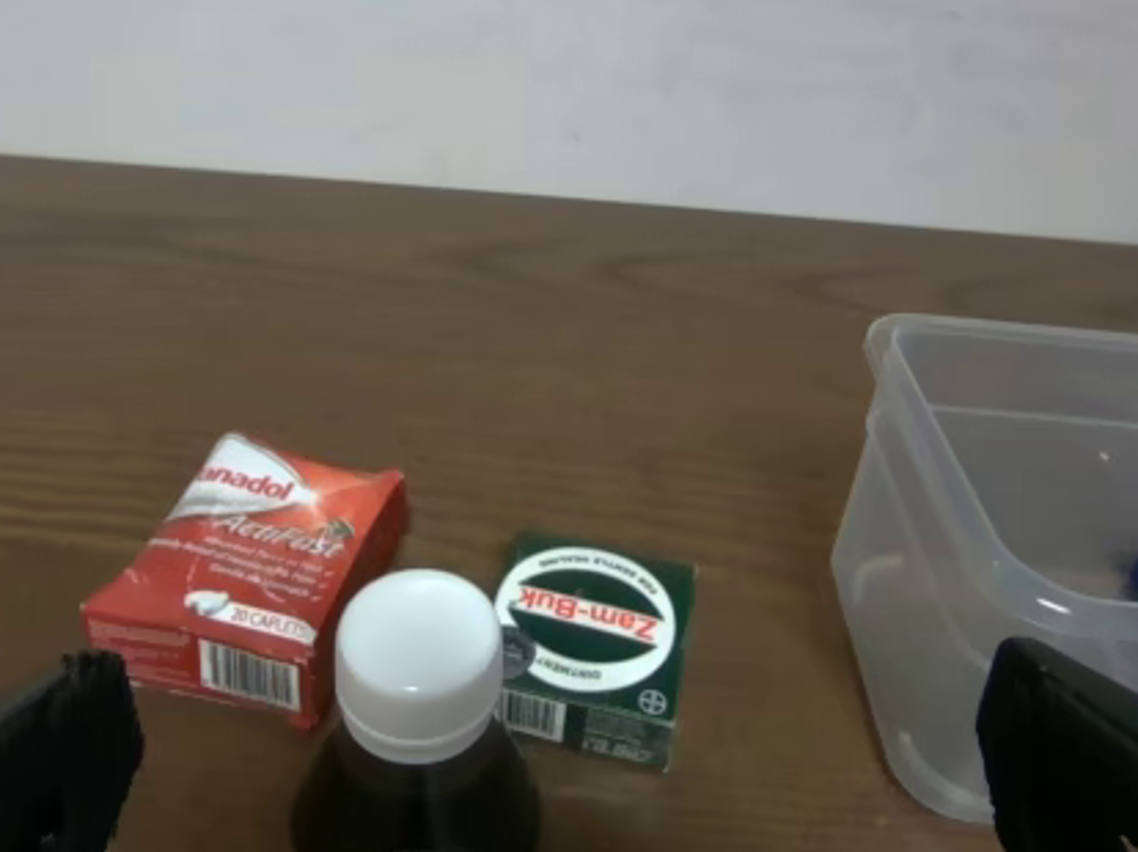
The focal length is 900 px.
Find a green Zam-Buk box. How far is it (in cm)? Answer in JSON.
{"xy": [595, 603], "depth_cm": 27.9}
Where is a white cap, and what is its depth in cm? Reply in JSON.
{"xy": [416, 639], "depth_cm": 15.9}
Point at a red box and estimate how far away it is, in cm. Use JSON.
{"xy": [215, 617], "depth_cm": 25.4}
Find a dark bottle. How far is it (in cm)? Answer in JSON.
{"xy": [416, 795], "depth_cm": 16.4}
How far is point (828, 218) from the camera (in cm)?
61.5
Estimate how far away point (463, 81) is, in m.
0.568
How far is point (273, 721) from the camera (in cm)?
26.5
